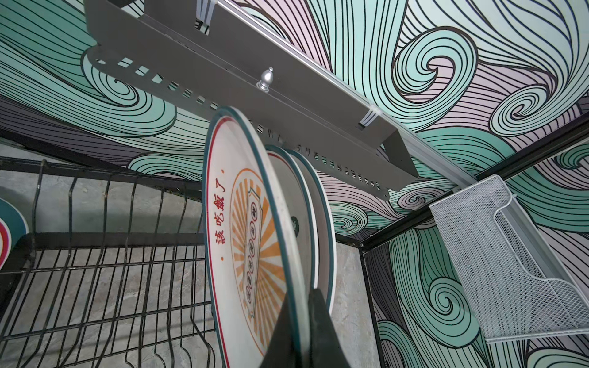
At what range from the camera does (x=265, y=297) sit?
14.2 centimetres

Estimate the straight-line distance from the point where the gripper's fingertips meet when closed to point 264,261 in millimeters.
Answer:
52

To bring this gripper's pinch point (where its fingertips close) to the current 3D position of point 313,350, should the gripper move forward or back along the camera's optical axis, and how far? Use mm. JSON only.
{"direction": "back", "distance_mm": 32}

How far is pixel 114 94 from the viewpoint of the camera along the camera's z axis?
36.1 cm

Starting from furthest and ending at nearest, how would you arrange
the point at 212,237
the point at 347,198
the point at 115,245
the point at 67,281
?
the point at 347,198 → the point at 115,245 → the point at 67,281 → the point at 212,237

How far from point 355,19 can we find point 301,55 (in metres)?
0.084

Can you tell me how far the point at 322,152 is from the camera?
254 mm

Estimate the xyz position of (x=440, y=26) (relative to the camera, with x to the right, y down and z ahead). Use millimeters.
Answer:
(200, -206, 293)

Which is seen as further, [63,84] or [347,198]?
[347,198]

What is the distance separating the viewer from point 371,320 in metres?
0.625

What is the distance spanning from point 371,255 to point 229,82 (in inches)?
28.04

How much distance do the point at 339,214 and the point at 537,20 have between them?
0.518 m

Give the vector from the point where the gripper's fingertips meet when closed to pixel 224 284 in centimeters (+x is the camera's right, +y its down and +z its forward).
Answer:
(-7.1, 3.7, 9.5)

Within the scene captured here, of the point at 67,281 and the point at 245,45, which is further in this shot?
the point at 67,281

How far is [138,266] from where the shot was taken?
38.0 centimetres

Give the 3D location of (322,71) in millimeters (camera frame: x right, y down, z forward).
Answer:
(34, -156, 312)

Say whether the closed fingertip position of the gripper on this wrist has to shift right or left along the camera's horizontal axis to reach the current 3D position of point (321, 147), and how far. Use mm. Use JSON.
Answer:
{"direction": "right", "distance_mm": 25}

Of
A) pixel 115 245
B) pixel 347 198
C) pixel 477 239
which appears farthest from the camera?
pixel 347 198

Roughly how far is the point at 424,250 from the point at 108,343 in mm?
713

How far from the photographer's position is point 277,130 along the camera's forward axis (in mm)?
230

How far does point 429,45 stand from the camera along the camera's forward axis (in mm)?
311

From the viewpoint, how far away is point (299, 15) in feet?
0.925

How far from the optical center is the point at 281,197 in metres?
0.078

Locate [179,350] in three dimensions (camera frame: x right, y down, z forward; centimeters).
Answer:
(-20.4, 26.6, 35.0)

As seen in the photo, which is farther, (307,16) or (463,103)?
(463,103)

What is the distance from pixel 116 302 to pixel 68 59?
0.366 m

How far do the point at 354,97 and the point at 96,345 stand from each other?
52.2cm
